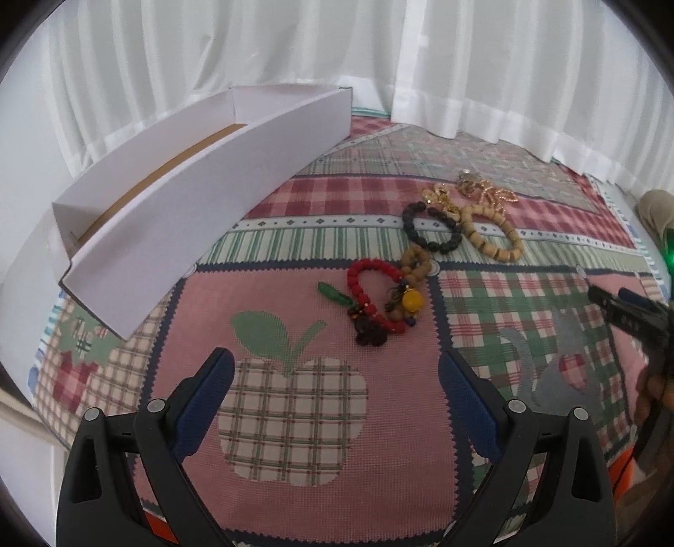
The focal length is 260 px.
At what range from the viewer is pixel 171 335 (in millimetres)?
199

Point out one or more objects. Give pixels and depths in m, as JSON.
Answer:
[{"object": "white box", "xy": [211, 185], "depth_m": 0.227}, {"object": "patchwork cloth", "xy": [320, 425], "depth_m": 0.156}]

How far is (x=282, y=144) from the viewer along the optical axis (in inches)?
11.58

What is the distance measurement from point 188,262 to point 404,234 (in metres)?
0.231

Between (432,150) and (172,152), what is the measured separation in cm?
51.4

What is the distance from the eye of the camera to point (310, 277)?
23.6 cm

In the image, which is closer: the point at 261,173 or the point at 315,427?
the point at 315,427

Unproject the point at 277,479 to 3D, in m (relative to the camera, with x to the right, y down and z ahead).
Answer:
(-0.037, 0.131, 0.129)

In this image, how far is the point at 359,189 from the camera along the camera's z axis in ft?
1.055

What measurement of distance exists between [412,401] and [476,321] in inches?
3.70

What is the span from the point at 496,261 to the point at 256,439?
282 mm

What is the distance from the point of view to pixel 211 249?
0.262m

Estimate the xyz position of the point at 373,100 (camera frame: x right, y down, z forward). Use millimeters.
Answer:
(92, -428, 517)

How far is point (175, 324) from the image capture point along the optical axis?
8.09 inches

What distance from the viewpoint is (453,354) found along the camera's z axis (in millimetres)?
97

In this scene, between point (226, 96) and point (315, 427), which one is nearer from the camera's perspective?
point (315, 427)

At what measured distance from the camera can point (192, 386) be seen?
3.00 inches

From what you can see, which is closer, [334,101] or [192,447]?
[192,447]
